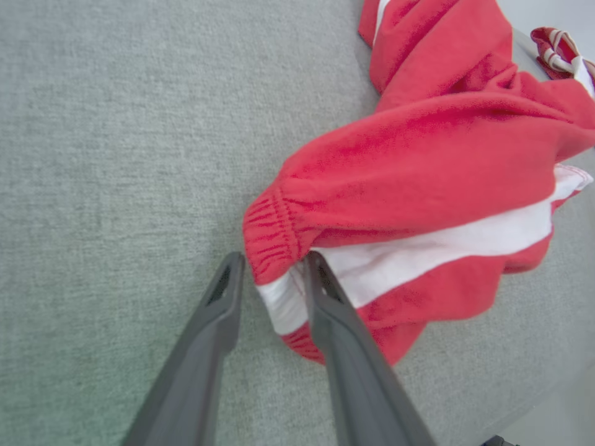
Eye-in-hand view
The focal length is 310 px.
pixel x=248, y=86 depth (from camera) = 14 centimetres
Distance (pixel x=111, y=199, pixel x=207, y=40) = 9 centimetres
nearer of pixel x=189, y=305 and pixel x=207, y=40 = pixel x=189, y=305
